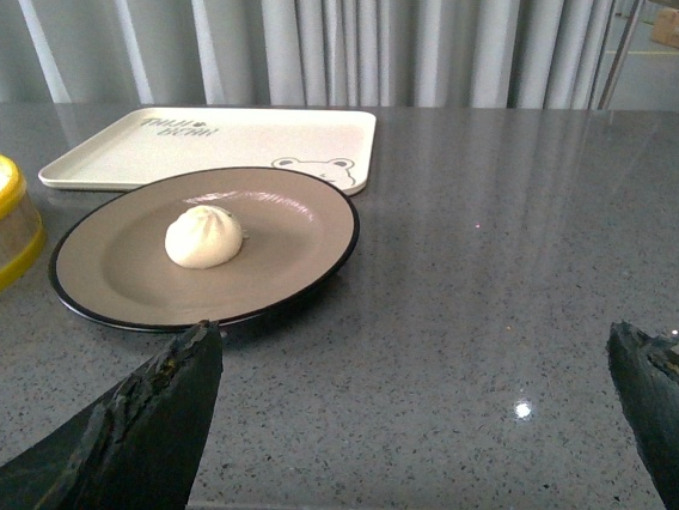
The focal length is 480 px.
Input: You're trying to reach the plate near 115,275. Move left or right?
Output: From the hand's current position, the plate near 115,275 is to the left.
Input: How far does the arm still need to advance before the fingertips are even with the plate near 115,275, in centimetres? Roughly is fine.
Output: To be level with the plate near 115,275, the gripper must still advance 20 centimetres.
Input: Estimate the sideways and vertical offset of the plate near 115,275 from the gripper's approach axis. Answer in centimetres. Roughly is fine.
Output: In gripper coordinates, pointing the fingers straight at the plate near 115,275 calls for a shift of 19 centimetres to the left and 13 centimetres down.
